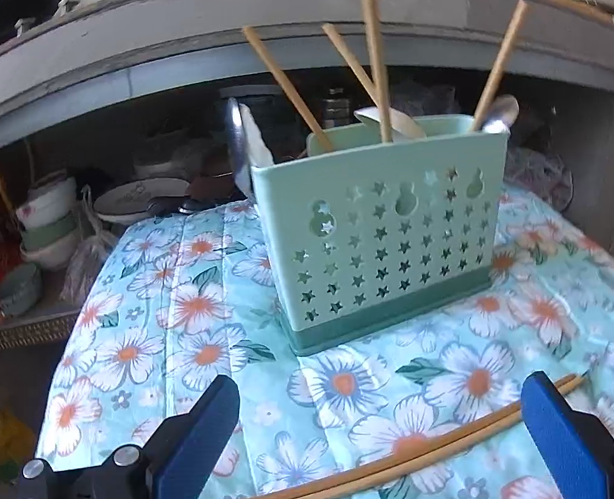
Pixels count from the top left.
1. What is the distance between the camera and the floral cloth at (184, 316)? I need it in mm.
Roughly 303 mm from the viewpoint.
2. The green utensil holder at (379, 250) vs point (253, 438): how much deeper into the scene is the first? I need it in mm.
The gap is 43 mm.
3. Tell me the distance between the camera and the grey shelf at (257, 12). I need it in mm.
About 311 mm from the camera.
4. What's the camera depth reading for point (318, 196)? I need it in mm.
Maybe 218 mm.
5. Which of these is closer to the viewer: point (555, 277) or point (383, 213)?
Closer: point (383, 213)
